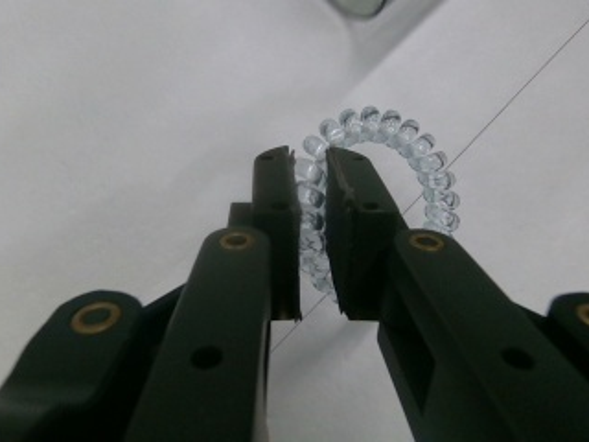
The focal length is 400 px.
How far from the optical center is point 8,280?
13.3 centimetres

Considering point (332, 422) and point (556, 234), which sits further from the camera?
point (556, 234)

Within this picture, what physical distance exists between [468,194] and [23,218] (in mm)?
166

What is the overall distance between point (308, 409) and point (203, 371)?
10.3 cm

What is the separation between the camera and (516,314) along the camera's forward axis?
0.062 meters

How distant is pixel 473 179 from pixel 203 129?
10.8 centimetres

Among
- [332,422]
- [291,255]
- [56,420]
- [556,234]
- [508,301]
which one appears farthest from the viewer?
[556,234]

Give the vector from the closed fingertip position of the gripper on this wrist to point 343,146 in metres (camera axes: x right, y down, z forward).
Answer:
(0.014, -0.019, 0.021)

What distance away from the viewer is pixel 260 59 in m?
0.155

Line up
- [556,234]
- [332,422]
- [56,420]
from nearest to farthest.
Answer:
[56,420], [332,422], [556,234]

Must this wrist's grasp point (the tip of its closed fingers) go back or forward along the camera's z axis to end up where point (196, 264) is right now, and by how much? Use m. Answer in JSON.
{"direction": "back", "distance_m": 0.035}

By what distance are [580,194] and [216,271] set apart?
165 millimetres

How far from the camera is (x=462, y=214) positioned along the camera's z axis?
159 mm

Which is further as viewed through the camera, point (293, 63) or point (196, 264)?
point (293, 63)

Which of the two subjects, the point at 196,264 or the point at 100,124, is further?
the point at 100,124

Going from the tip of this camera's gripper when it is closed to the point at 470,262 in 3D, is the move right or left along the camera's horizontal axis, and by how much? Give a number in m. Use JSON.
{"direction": "right", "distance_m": 0.031}

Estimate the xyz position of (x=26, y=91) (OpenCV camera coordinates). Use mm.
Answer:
(-98, -47, 142)

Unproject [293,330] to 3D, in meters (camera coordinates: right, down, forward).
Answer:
(-0.001, 0.040, 0.144)

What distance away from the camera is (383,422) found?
14.4 cm

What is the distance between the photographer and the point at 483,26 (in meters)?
0.170

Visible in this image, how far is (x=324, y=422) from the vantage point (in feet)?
0.464

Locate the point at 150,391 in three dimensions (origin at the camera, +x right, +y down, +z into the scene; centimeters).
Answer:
(-1.8, 2.1, 4.8)

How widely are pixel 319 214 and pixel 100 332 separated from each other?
0.074 metres

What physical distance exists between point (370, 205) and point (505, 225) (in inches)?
3.83

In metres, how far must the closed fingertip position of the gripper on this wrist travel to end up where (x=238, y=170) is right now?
0.049

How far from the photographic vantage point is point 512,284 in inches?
6.26

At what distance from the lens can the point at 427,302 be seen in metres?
0.066
